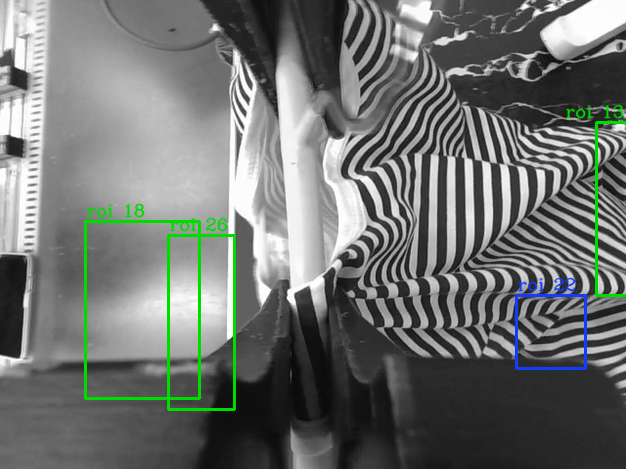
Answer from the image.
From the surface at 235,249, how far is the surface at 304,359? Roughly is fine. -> Around 327mm.
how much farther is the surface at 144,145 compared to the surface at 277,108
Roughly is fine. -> Depth difference is 351mm.
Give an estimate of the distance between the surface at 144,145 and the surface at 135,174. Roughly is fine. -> Straight line: 39mm.
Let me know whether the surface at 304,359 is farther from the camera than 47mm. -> Yes.
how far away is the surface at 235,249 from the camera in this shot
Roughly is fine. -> 424mm, roughly.
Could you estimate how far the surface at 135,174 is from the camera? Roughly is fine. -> Close to 489mm.
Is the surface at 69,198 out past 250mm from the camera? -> Yes.
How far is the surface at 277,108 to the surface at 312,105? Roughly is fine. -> ~18mm
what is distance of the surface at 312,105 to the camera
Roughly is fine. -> The camera is 124mm from the surface at 312,105.
